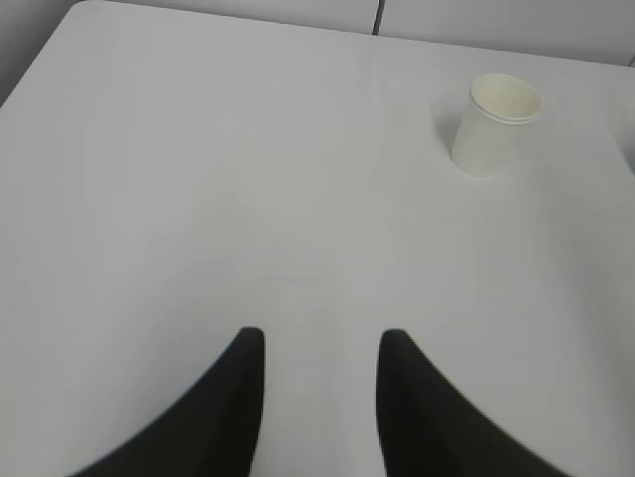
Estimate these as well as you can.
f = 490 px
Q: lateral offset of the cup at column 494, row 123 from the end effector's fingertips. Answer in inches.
Something like 6.4 inches right.
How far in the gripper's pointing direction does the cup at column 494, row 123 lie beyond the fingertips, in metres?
0.364 metres more.
